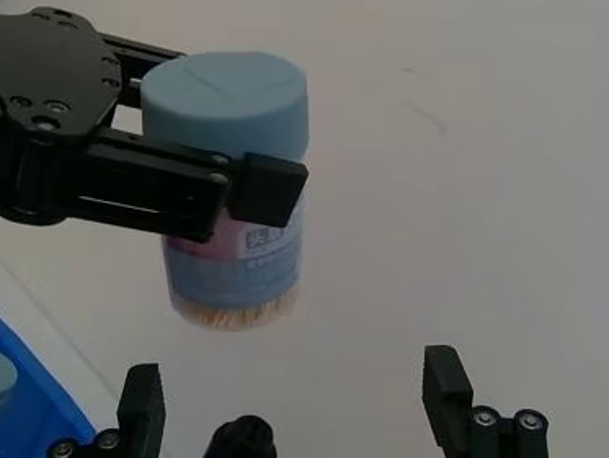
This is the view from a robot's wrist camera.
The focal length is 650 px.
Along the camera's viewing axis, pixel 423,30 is 45.0 centimetres out.
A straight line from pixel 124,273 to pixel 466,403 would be 48.6 centimetres long.
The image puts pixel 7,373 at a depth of 42.3 centimetres.
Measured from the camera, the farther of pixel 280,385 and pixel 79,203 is pixel 280,385.
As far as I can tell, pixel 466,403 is 15.6 centimetres from the camera.
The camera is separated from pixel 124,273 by 59.6 centimetres.
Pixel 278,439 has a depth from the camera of 49.9 centimetres.
